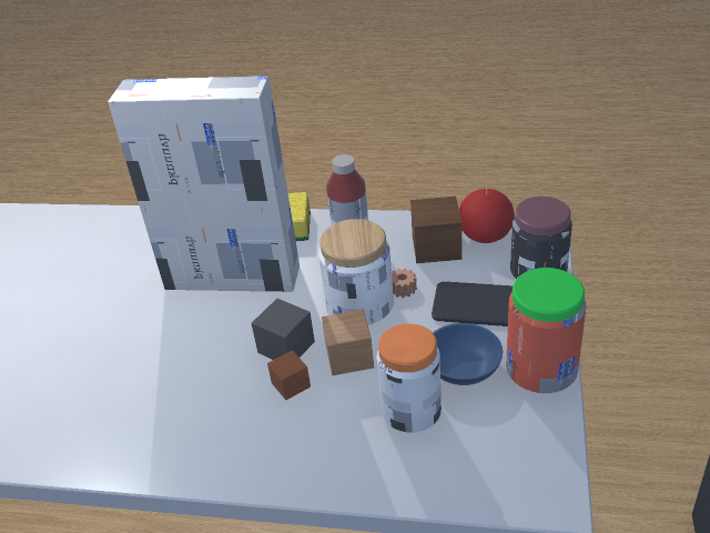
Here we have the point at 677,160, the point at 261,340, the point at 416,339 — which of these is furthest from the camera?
the point at 677,160

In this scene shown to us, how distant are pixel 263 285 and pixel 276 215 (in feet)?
0.401

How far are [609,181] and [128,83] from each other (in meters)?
1.826

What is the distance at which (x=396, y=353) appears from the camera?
859mm

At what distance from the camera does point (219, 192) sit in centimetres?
102.5

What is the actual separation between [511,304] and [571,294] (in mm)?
64

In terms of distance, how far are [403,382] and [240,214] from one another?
1.066 ft

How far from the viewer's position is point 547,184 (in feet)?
8.230

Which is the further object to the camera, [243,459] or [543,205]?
[543,205]

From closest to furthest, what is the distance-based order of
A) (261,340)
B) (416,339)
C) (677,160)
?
(416,339) < (261,340) < (677,160)

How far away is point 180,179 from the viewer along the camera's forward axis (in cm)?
101.8

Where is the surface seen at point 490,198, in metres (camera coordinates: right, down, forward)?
(0.184, -0.092, 1.126)

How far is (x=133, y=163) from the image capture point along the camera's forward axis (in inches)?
39.83

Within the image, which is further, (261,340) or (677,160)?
(677,160)

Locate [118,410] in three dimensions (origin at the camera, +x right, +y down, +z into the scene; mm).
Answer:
(-281, 171, 979)

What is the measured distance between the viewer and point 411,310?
107.1cm

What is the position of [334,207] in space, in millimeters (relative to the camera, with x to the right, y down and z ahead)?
(-29, -82, 1148)

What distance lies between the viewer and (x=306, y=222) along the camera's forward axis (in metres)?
1.190

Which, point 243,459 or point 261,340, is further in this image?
point 261,340

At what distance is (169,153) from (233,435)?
0.344 metres

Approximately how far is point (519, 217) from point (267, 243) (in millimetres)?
321

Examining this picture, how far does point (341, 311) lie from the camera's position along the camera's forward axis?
103.9 cm

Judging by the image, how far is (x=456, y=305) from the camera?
1058 millimetres
